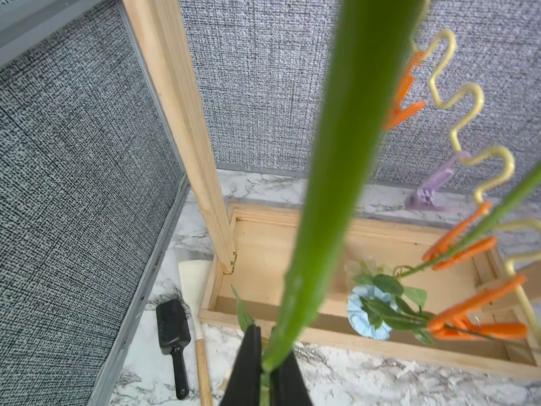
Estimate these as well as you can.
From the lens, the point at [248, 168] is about 24.8 inches away.
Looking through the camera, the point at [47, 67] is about 11.8 inches away.
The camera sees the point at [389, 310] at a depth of 11.0 inches.
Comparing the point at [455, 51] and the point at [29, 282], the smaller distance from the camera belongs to the point at [29, 282].
